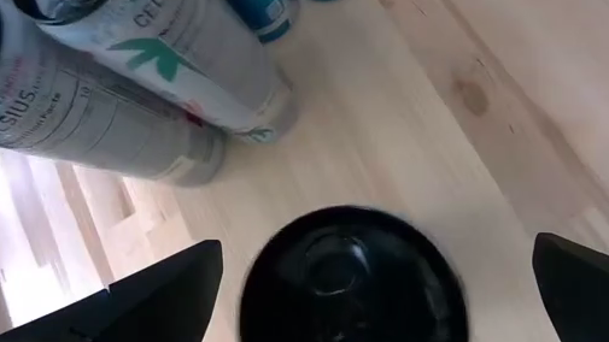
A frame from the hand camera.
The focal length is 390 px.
**If a grasp were aimed at the exact centre of this view, on which side of the gripper would the canned beverage at (x=36, y=102) be, right or left?
a: right b: left**
b

**To keep the canned beverage at (x=36, y=102) in the shot while discarding one half, right or left, which half goes?
a: right b: left**
a

